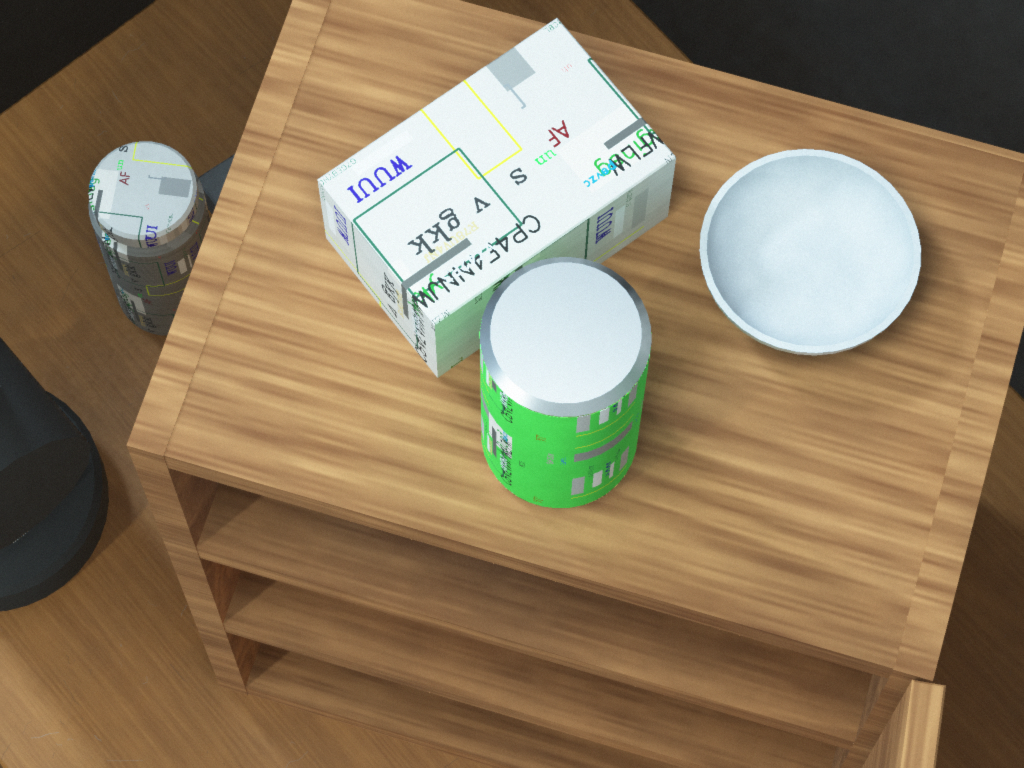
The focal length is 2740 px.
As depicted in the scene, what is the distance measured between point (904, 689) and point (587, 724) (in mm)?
276

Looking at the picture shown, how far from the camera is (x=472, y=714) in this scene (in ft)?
5.008

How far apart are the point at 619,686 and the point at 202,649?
0.921ft

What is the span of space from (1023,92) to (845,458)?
1.646 ft

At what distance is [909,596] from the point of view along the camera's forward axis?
1.137 metres

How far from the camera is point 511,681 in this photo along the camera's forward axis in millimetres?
1397

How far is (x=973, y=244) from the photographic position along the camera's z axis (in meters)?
1.193

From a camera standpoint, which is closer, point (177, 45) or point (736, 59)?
point (177, 45)

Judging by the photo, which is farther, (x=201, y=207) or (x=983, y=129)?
(x=983, y=129)

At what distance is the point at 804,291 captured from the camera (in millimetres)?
1180

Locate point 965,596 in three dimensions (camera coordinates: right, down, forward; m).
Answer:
(0.260, 0.122, 1.569)

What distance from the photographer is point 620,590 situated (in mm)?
1140

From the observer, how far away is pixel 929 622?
1.133m

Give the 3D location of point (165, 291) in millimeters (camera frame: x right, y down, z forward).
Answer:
(-197, -53, 1553)

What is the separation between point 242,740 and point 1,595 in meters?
0.158

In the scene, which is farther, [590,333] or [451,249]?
[451,249]

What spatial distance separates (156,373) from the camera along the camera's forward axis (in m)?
1.169

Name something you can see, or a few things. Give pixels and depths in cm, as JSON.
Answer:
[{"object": "can", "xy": [562, 380], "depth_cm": 103.9}, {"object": "bowl", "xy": [810, 252], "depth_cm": 118.7}]
